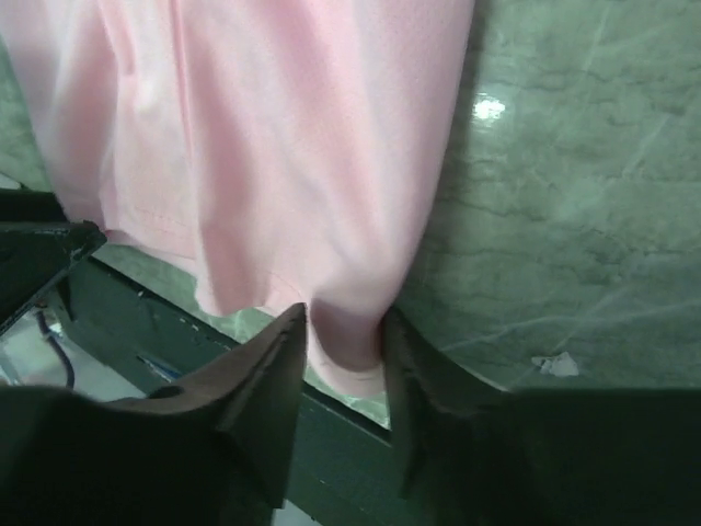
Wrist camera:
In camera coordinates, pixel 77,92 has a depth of 7.3 in.
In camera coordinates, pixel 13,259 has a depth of 7.7 in.
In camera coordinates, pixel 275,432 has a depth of 3.5 in.
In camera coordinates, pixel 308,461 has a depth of 9.4 in.
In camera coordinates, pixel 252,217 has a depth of 6.2 in.
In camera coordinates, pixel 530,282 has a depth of 4.5 in.
